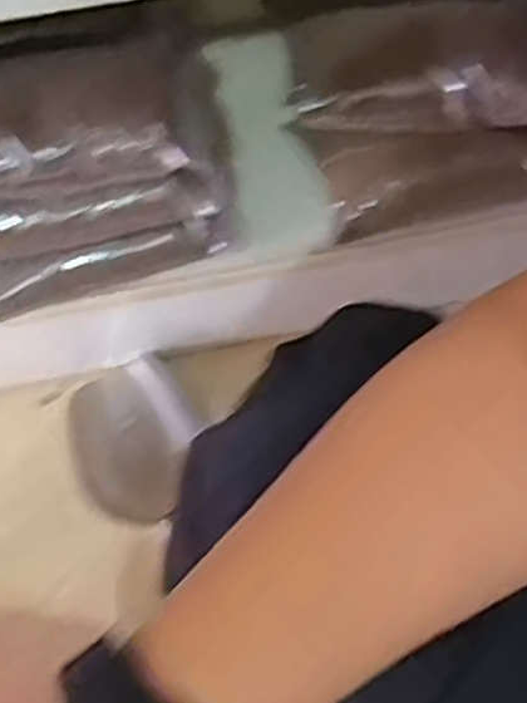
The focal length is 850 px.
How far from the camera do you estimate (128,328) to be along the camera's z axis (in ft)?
2.737

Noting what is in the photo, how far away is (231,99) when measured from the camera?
2.915 feet

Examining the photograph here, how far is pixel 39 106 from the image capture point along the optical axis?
25.25 inches

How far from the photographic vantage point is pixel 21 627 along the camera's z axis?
0.779m

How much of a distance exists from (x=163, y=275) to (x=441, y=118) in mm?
278

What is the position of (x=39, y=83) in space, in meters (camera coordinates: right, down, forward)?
(-0.175, -0.211, 0.659)

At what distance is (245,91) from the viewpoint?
87.9 centimetres

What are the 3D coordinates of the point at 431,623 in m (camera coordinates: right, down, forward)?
(0.052, 0.083, 0.271)

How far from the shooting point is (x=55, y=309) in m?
0.786

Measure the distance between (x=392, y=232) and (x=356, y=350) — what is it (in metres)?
0.429

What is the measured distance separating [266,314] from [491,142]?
0.281 meters

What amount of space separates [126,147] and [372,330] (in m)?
0.298

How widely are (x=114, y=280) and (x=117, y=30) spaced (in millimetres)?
218

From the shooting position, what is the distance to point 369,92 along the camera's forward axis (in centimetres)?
69.6

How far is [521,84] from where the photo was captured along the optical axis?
0.661 metres

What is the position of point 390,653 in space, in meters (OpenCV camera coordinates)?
(0.039, 0.091, 0.267)

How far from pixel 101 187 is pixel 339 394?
0.345 m

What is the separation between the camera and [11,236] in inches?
26.86
